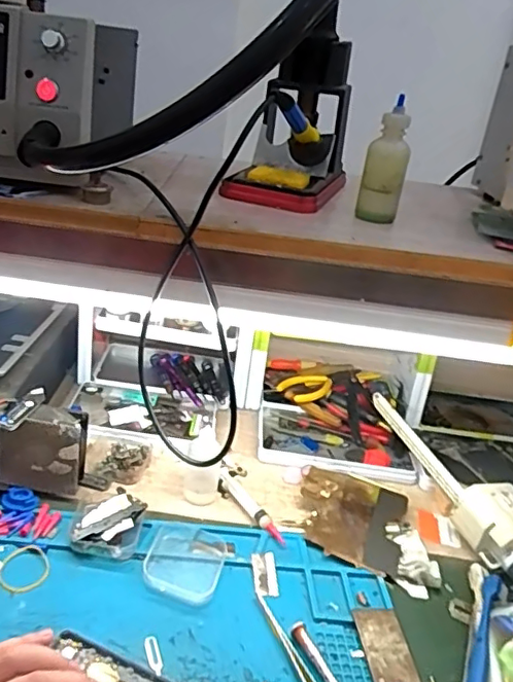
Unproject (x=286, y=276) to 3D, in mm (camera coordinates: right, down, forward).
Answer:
(23, -54, 467)

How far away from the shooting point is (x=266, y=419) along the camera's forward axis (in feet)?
2.471

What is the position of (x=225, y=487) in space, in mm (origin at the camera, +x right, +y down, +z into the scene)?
(-36, 150, 625)

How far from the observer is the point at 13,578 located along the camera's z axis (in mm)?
484

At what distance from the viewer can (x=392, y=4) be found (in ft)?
4.552

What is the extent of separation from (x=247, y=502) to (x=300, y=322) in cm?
23.1

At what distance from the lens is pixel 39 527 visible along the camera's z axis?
0.528 metres

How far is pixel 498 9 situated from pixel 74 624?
1.553m

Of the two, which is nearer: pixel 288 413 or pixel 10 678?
pixel 10 678

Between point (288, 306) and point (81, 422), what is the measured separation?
236mm

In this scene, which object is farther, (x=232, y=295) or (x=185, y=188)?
(x=185, y=188)

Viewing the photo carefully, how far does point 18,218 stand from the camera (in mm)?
440

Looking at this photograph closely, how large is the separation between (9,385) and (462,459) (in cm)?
52.0

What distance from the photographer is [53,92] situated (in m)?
0.420

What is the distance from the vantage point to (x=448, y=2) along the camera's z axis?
1.378 meters

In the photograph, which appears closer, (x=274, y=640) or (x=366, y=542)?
(x=274, y=640)

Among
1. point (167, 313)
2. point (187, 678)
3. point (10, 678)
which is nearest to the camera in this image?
point (10, 678)

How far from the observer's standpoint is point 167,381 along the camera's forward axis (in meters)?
0.760

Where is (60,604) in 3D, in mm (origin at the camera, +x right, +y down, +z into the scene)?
(-159, 208, 473)

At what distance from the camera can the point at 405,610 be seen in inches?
21.05

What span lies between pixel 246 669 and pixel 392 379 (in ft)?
1.537

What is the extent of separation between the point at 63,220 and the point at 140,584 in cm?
31.0

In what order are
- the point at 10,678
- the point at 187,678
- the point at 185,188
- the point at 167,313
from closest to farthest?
the point at 10,678 → the point at 187,678 → the point at 185,188 → the point at 167,313
